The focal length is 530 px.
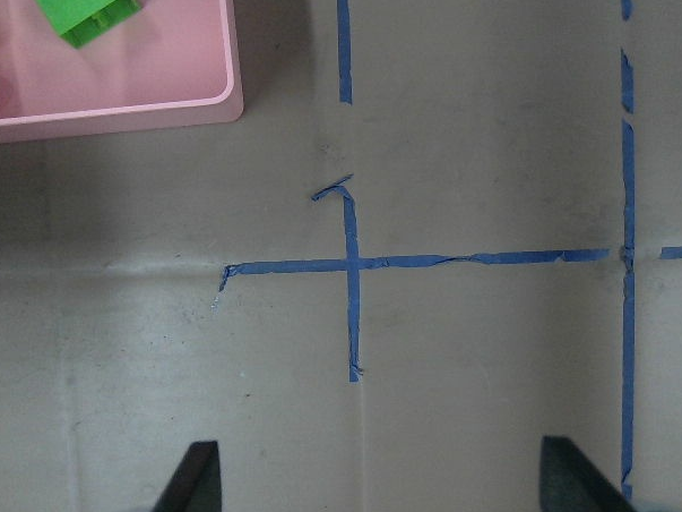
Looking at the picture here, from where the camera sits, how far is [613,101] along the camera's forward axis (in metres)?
0.445

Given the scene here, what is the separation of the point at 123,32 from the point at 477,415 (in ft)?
1.442

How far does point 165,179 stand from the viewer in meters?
0.440

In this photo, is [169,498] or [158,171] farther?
[158,171]

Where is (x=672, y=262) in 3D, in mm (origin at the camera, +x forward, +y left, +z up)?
(455, -287, -5)

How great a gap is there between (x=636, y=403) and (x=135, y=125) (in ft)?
1.575

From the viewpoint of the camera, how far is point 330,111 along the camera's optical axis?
44.0cm

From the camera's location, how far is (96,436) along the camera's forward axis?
453 mm

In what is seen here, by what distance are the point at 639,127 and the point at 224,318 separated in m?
0.389

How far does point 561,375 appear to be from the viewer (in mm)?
459

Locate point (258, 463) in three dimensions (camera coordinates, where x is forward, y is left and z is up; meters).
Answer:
(0.457, 0.072, -0.181)

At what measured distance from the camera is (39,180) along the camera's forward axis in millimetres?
438

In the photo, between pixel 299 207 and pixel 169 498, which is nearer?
pixel 169 498

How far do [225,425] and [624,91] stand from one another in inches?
17.48

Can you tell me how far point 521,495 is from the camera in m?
0.465

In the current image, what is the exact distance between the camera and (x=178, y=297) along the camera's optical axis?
447 millimetres

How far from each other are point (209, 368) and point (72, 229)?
0.539 feet

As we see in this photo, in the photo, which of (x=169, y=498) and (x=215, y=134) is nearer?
(x=169, y=498)

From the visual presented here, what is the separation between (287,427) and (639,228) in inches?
13.73

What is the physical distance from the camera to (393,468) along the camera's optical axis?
1.511 feet

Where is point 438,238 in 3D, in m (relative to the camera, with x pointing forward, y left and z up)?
(0.449, -0.083, 0.015)
